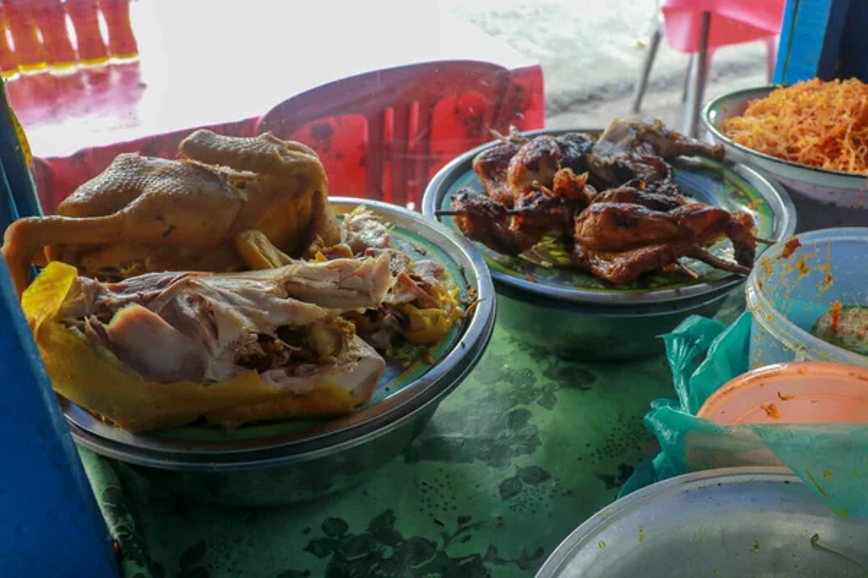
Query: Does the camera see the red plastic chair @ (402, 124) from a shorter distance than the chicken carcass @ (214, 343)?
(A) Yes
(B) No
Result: B
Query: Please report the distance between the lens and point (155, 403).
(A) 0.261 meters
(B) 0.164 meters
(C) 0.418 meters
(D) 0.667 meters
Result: D
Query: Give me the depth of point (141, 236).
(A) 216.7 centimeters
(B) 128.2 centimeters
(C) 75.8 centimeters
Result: C
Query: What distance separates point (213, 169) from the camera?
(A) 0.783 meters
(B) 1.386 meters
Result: A
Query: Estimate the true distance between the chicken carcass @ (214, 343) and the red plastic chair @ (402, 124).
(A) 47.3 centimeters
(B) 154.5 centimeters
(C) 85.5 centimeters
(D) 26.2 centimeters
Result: C
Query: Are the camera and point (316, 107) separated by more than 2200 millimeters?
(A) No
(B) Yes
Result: A
